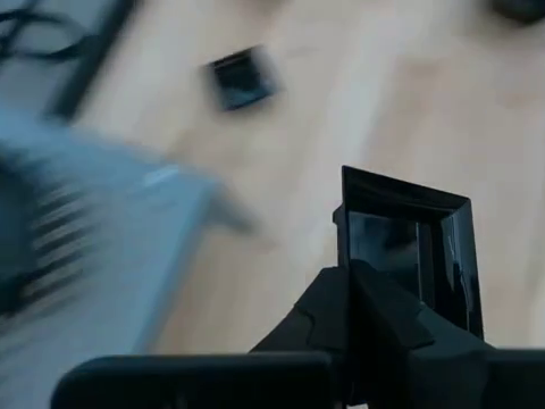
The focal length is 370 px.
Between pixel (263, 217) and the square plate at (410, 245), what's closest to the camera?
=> The square plate at (410, 245).
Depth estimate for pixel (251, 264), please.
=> 35.5 cm.
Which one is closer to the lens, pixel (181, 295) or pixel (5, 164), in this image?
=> Pixel (5, 164).
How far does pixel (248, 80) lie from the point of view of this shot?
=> 39.8 cm.
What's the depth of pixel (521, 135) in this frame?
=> 35.3 cm.
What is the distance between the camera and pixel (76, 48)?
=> 44.5 cm.
